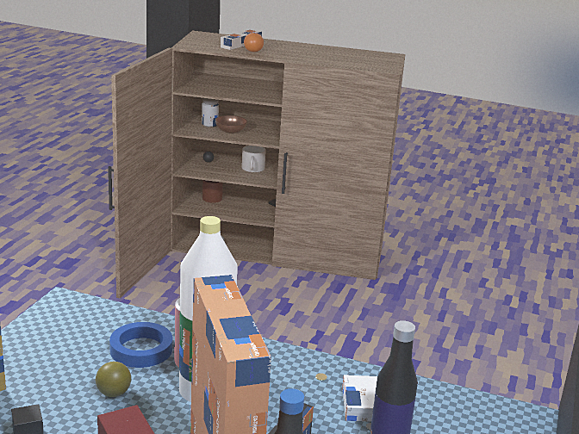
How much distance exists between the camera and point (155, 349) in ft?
4.991

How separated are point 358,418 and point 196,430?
11.69 inches

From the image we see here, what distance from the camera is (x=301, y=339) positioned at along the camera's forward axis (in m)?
2.896

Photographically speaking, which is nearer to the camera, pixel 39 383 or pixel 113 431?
pixel 113 431

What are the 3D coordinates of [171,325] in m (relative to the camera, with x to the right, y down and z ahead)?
(-0.219, 0.202, 1.635)

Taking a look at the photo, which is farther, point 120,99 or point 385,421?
point 120,99

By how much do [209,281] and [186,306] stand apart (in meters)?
0.208

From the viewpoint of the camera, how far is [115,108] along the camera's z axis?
277.0 cm

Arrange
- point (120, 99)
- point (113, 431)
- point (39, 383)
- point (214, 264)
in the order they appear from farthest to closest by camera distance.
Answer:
1. point (120, 99)
2. point (39, 383)
3. point (214, 264)
4. point (113, 431)

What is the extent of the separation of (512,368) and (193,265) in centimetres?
176.2

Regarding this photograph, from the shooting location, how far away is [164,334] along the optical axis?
1564 millimetres

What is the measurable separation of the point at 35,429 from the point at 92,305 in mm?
400

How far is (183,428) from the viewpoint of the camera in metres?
1.372

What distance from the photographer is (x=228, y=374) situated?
1013 millimetres

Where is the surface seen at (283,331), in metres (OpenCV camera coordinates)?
(-0.022, 0.382, 2.937)

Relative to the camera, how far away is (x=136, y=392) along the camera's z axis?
1.448 meters

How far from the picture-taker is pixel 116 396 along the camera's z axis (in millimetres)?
1435
